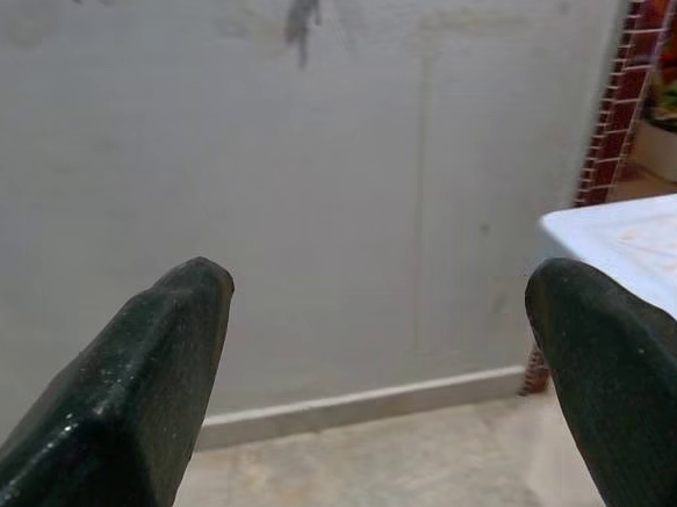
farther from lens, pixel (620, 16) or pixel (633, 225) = pixel (620, 16)
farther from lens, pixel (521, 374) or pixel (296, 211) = pixel (521, 374)
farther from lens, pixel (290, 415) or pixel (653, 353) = pixel (290, 415)
